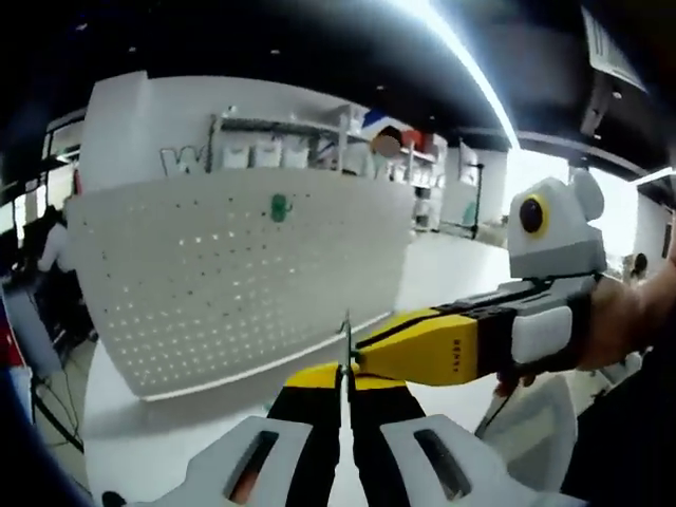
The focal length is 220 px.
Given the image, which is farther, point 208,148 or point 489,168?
point 489,168

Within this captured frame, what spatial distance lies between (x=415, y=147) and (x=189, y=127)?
4014mm

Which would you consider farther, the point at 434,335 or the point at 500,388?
the point at 500,388

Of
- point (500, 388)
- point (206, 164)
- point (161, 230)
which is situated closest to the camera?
point (500, 388)

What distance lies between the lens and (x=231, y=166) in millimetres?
1845

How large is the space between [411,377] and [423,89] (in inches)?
147.90

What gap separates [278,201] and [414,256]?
40.23 inches

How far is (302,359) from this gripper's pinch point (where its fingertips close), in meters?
0.376

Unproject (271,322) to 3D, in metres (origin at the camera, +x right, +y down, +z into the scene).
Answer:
(-0.128, 0.119, 0.390)

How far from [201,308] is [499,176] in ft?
18.797

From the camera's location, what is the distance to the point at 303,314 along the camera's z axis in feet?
1.429

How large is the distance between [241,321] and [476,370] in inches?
14.37

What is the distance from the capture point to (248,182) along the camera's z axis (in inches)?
11.55

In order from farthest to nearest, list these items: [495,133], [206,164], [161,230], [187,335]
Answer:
[495,133] > [206,164] > [187,335] > [161,230]

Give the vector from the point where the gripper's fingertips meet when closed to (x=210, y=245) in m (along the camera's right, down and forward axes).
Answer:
(-0.184, -0.069, 0.159)

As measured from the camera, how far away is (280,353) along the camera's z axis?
1.394ft

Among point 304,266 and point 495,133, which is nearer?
point 304,266

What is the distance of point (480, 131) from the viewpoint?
362.6cm

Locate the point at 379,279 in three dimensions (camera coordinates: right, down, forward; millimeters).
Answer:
(98, 54, 568)

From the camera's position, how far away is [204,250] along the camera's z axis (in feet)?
0.916

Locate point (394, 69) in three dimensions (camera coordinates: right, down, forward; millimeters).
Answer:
(687, -2446, 2079)

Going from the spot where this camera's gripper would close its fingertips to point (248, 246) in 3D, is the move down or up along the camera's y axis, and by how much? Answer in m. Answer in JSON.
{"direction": "up", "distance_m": 0.068}

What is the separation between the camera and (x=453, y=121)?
347.0 cm

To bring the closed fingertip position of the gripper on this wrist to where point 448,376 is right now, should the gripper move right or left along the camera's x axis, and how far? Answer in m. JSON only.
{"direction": "right", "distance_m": 0.044}

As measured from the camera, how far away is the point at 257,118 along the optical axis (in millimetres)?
1835

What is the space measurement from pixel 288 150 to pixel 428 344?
241.1 centimetres

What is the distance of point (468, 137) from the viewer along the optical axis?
13.353 ft
